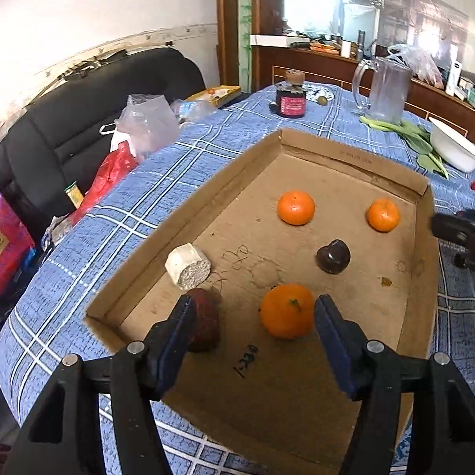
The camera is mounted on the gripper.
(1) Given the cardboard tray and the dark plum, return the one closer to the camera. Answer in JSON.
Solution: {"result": "dark plum"}
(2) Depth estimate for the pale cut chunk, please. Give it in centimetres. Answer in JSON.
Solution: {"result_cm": 16.2}
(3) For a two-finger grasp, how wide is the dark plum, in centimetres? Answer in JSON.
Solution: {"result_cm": 2.8}
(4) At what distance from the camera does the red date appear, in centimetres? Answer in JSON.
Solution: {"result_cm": 13.9}
